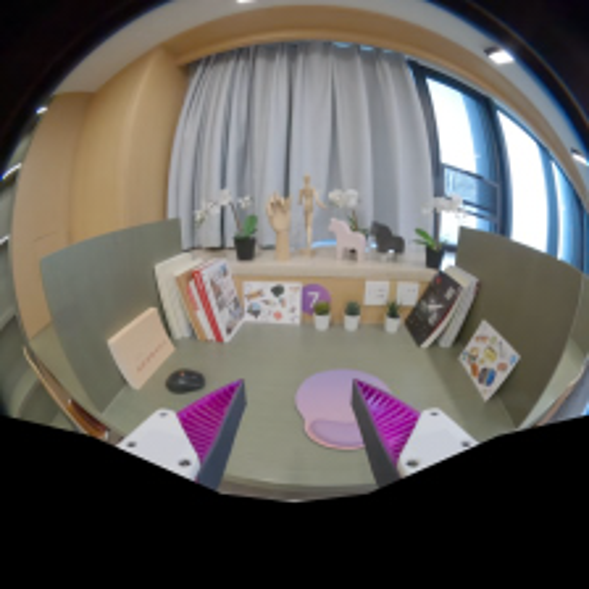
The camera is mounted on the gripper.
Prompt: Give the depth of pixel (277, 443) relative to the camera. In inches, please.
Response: I'd say 15.0in.

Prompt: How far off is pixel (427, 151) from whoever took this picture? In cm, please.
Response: 86.3cm from the camera.

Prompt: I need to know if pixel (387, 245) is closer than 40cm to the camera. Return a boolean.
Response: False

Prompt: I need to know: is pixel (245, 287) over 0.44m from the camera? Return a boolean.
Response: True

